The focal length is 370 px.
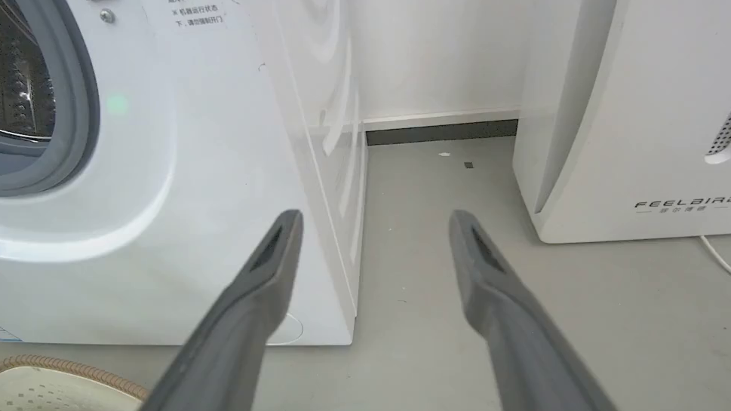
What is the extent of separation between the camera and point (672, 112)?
0.409 m

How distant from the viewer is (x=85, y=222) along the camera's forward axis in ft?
1.265

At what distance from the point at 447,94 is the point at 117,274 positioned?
2.215 ft

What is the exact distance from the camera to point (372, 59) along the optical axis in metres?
0.762

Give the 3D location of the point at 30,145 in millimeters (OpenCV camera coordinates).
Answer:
(-383, -69, 413)

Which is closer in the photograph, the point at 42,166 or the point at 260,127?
the point at 260,127

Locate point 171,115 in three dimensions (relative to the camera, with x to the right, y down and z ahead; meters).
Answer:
(-0.145, -0.067, 0.276)

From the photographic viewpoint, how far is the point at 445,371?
0.495 m

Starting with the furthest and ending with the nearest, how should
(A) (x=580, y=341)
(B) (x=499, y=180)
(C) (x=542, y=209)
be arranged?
(B) (x=499, y=180) > (C) (x=542, y=209) > (A) (x=580, y=341)

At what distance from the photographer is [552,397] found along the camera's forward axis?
62 millimetres

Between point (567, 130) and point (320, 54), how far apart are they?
1.101 ft

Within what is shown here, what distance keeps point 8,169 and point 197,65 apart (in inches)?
11.46

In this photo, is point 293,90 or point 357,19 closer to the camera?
point 293,90

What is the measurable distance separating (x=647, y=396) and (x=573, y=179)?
11.03 inches

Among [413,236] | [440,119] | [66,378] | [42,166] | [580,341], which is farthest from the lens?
[440,119]

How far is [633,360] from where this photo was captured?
18.42 inches

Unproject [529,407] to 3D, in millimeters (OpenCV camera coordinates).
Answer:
(28, 35, 64)

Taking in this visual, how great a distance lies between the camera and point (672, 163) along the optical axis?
0.461 meters

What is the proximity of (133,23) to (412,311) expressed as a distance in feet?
1.595

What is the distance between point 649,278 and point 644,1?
0.403m

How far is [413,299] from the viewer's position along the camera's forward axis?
1.909ft

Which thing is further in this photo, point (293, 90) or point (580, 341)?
point (580, 341)

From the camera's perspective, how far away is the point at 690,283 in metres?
0.530
